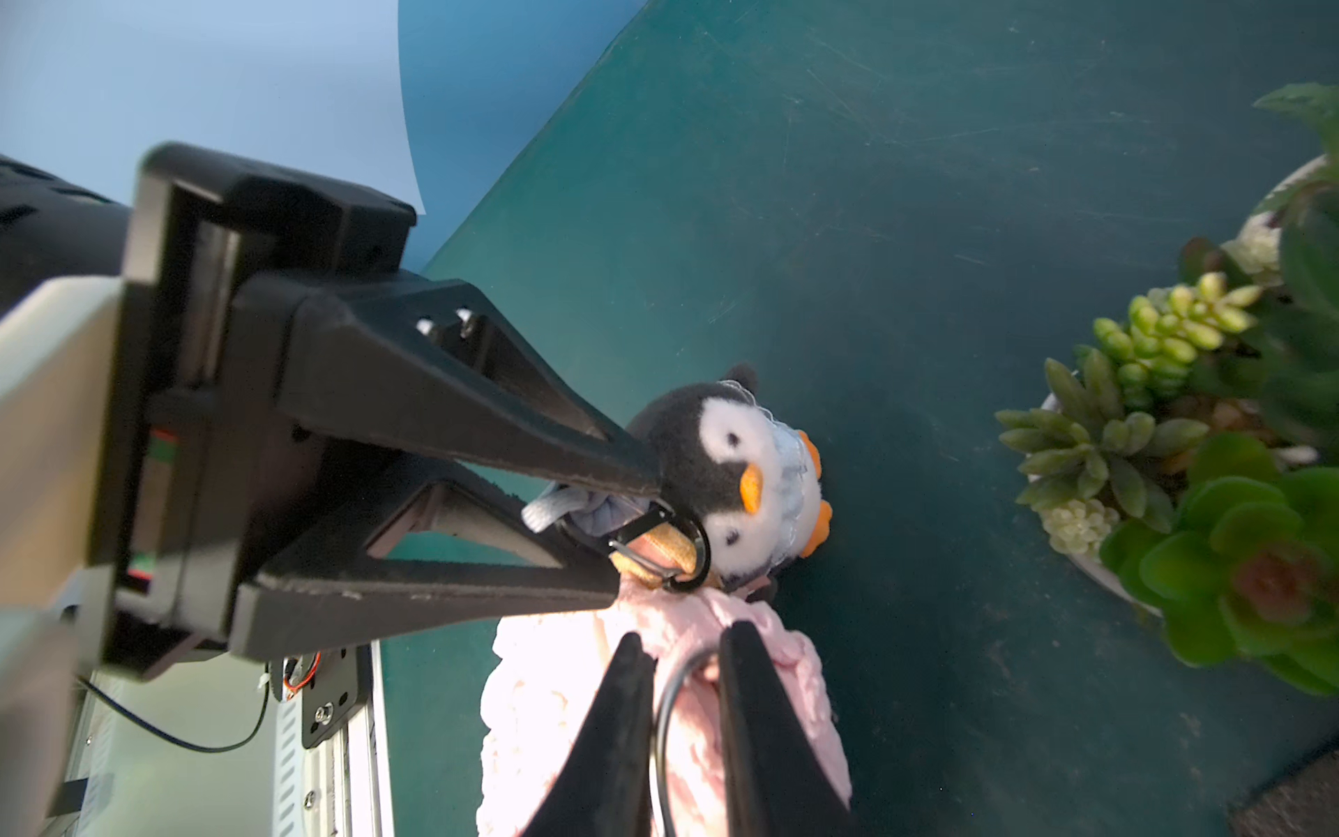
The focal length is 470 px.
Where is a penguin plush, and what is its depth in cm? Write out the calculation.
Pixel: (741, 466)
Opposite edges: (691, 385), (791, 560)
Size in the image = sqrt((791 - 691)^2 + (560 - 385)^2) = 202 px
Physical size: about 6.8 cm
Distance from the camera = focal length * physical size / size in the image = 470 * 6.8 / 202 = 15.8 cm
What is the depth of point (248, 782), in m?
0.389
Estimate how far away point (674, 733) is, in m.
0.072
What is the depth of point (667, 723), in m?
0.074
